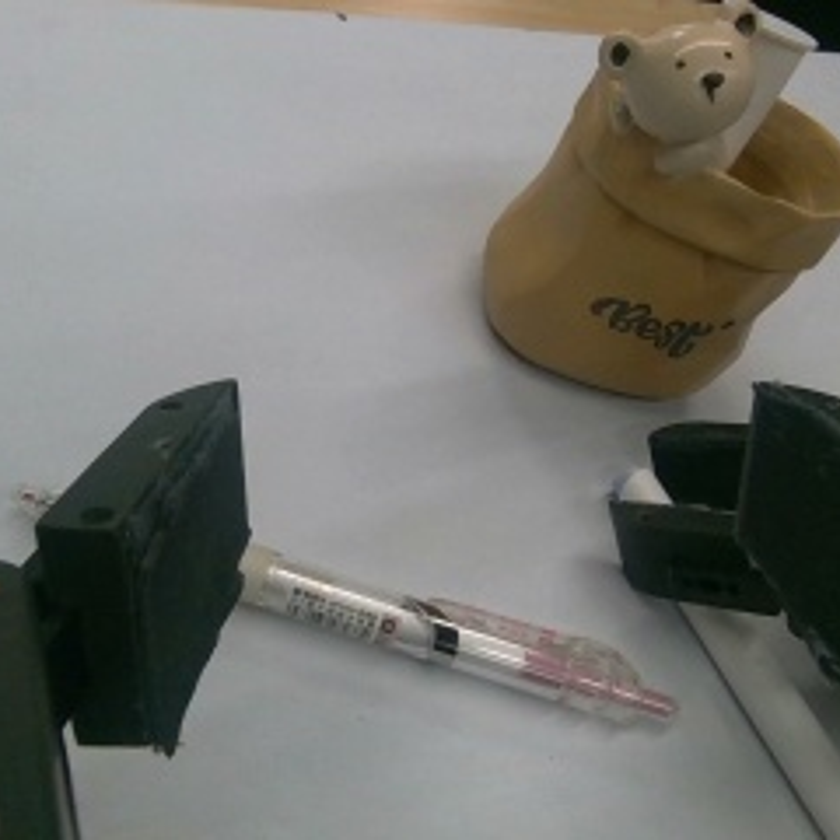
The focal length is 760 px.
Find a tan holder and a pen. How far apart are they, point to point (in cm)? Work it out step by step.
Tan holder: at (642, 260), depth ≈ 19.7 cm
Pen: at (526, 656), depth ≈ 16.5 cm
Gap across the image ≈ 9.9 cm
Depth gap = 19.7 − 16.5 = 3.2 cm
Straight-line distance = √(gap across the image² + depth gap²) = √(9.9² + 3.2²) = 10.4 cm
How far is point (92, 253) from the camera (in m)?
0.209
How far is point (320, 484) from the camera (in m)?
0.186
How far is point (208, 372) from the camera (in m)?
0.197
